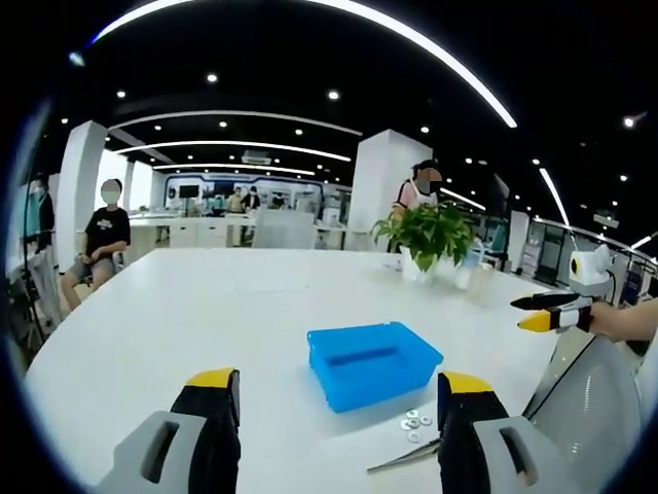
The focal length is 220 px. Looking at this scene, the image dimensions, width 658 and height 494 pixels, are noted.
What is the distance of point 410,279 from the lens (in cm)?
85.6

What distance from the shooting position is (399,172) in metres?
2.95

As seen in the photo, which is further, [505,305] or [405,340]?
[505,305]

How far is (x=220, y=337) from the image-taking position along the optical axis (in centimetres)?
32.9

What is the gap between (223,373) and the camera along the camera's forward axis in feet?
0.29

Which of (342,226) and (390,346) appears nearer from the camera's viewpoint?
(390,346)

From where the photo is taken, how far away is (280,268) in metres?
0.79

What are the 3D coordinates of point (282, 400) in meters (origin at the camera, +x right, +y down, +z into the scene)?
(-0.073, 0.166, 0.229)

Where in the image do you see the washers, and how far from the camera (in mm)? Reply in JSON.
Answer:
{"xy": [415, 423], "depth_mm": 206}

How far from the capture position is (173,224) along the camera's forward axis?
199.5cm

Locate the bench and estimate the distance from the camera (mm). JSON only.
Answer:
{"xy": [207, 310], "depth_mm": 405}

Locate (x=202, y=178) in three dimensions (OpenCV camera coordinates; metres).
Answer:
(-3.440, -2.222, 4.258)

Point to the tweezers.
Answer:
(406, 459)

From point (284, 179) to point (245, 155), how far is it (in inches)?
46.37

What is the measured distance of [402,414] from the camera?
22.3cm

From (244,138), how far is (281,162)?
44.88 inches

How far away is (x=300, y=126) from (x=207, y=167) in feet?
8.97

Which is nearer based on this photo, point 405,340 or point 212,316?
point 405,340

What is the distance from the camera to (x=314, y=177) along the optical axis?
15.846ft

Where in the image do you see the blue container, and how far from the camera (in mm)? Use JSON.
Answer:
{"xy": [372, 360], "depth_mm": 330}

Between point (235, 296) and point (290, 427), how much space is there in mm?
383
